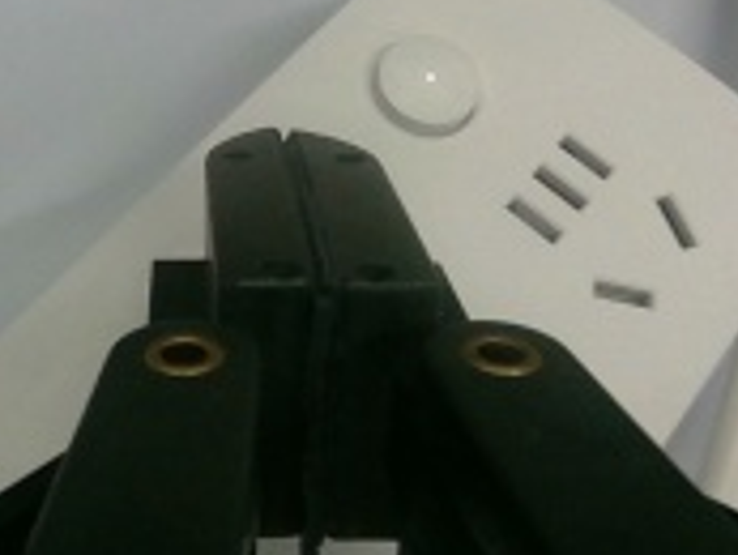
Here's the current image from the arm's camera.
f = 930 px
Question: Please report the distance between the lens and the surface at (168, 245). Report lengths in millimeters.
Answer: 105 mm.

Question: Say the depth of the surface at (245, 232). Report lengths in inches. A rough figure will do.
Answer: 3 in.

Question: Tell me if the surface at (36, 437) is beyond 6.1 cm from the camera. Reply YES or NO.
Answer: YES.

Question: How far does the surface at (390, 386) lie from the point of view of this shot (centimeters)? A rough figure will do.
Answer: 8 cm.

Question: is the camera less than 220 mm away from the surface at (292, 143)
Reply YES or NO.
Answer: YES.

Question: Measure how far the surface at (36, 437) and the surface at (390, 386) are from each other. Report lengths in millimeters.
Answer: 46 mm.

